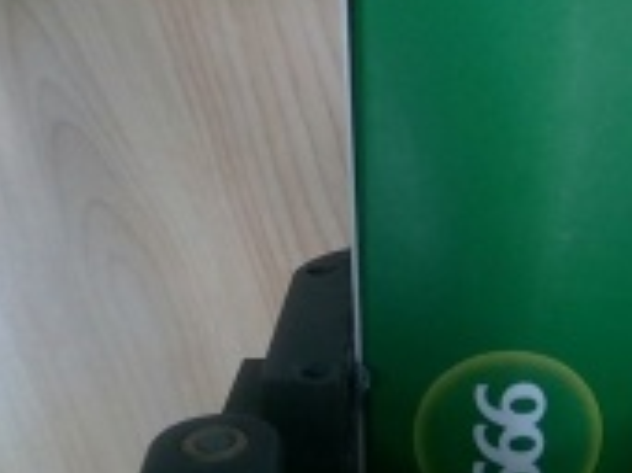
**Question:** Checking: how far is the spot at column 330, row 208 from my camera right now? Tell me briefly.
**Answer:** That's 0.296 m.

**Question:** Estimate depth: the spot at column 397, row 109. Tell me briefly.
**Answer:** Looks like 0.072 m.

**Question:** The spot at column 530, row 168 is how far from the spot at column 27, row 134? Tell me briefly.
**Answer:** It's about 0.259 m.

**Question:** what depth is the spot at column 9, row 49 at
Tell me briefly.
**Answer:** 0.297 m or so.

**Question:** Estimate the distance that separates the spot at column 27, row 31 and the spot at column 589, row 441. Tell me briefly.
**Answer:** Just about 0.269 m.

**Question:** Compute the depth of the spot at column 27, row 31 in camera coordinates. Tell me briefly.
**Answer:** The depth is 0.296 m.

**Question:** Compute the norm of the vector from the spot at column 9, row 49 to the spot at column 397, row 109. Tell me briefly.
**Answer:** approx 0.257 m

